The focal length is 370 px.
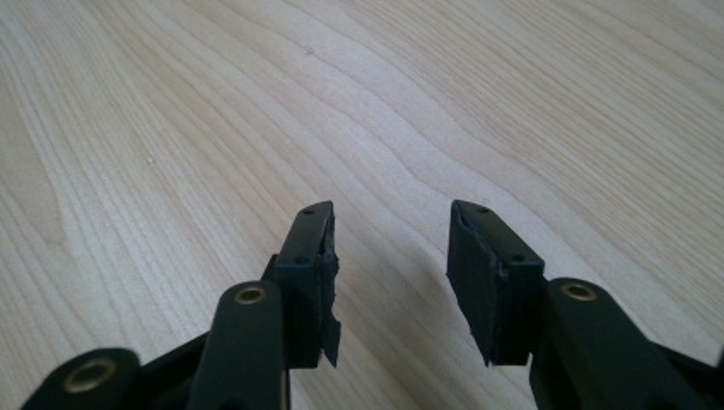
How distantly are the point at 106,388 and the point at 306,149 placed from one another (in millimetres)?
97

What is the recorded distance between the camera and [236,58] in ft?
0.49

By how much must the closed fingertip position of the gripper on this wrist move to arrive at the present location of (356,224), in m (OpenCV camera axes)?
(-0.011, 0.000, 0.012)

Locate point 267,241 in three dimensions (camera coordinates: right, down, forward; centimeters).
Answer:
(-3.1, 1.2, 12.3)

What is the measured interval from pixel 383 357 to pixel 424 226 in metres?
0.04

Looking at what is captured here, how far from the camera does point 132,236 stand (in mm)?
123

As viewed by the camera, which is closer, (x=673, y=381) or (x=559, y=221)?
(x=673, y=381)

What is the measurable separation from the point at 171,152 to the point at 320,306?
0.10m

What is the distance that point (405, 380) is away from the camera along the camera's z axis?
0.11 meters

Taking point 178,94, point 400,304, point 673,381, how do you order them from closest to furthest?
point 673,381 < point 400,304 < point 178,94

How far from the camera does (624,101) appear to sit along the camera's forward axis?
5.60 inches

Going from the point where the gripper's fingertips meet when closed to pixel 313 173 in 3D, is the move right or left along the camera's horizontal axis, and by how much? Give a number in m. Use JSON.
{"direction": "left", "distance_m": 0.026}

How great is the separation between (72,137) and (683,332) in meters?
0.22

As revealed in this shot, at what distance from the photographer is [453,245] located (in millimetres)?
99

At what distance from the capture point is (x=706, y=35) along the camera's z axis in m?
0.15

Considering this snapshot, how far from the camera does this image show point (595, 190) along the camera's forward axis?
0.423ft

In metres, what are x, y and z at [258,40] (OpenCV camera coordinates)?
(-0.043, -0.069, 0.154)

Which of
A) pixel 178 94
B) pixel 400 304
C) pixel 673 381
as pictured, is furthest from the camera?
pixel 178 94

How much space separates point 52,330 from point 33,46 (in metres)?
0.12

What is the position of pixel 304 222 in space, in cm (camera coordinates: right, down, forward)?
(-1.3, 0.4, 8.7)

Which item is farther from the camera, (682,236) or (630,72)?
(630,72)

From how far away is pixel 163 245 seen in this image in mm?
122

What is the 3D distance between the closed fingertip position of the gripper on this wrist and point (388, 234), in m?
0.01

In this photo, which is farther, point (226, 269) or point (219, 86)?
point (219, 86)

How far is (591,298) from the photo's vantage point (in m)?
0.07

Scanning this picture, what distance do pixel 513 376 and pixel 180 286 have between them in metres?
0.10

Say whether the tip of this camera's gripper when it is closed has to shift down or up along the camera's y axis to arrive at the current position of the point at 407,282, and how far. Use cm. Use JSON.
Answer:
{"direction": "down", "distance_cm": 1.8}
